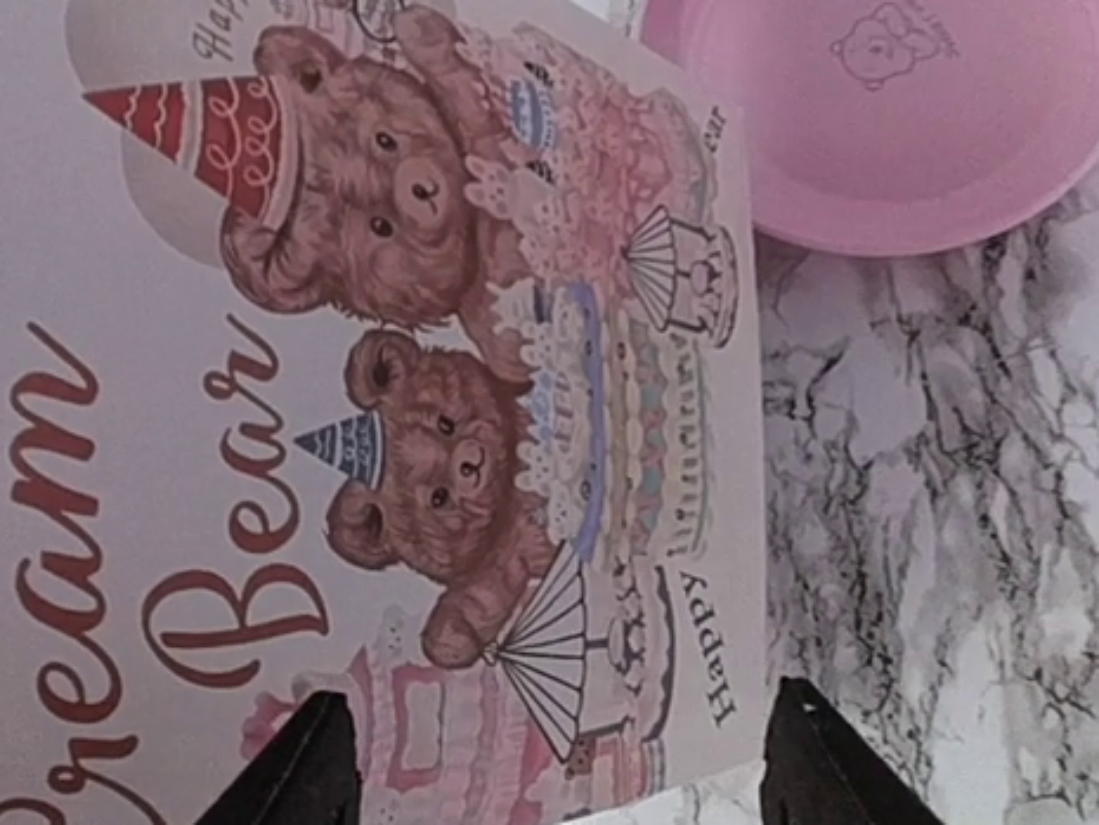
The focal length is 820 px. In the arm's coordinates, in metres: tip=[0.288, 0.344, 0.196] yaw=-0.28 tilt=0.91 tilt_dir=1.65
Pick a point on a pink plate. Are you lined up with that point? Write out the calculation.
Pink plate: at (915, 29)
Spot straight below the gripper: (781, 660)
Error right in the picture ~ 0.082 m
Error up in the picture ~ 0.228 m
Picture right, in the arm's axes = (cos(yaw), sin(yaw)) = (cos(-0.28), sin(-0.28)) = (0.961, -0.276)
Picture up, in the arm's axes = (-sin(yaw), cos(yaw)) = (0.276, 0.961)
Move = error right * picture right + error up * picture up = 0.082 * (0.961, -0.276) + 0.228 * (0.276, 0.961) = (0.142, 0.196) m
Target = tip + move = (0.288, 0.344) + (0.142, 0.196) = (0.430, 0.540) m
Distance to move = sqrt(0.142**2 + 0.196**2) = 0.242 m
Lined up (within 0.02 m)? 0.242 >= 0.02, so no
